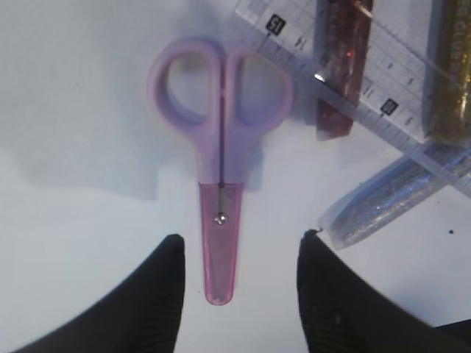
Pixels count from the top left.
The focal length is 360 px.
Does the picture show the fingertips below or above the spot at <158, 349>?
above

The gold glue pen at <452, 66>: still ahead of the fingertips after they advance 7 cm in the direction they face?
no

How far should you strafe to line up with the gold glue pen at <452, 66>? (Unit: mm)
right: 74 mm

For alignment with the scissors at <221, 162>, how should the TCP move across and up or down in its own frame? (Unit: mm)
left: 8 mm / up: 22 mm

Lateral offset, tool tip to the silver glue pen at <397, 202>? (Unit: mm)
right: 65 mm

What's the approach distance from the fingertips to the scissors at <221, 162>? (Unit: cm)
3.4 cm

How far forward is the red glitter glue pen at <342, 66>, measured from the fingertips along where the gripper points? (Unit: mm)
25 mm

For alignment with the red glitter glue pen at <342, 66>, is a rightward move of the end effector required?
yes

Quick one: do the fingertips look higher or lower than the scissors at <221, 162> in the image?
lower

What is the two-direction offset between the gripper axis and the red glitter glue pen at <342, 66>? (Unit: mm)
right: 33 mm / up: 60 mm

